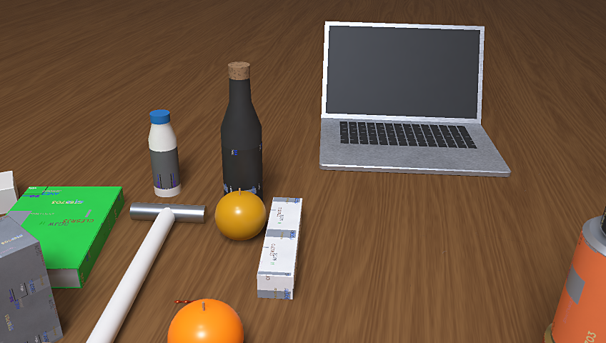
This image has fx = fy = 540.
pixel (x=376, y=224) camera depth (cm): 81
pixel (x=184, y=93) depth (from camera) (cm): 132
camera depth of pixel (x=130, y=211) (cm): 79
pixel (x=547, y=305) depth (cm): 66
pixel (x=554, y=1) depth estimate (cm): 261
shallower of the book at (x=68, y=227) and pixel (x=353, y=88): book at (x=68, y=227)
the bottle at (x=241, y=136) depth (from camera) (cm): 75
